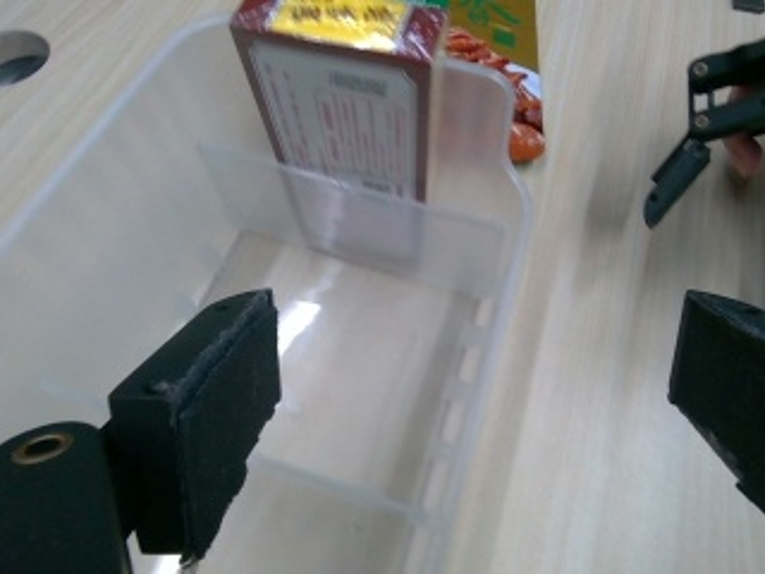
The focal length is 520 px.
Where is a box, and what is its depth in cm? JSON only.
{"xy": [335, 56], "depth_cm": 15.1}
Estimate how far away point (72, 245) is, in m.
0.168
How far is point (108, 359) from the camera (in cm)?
19.7
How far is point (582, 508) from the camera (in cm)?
20.8
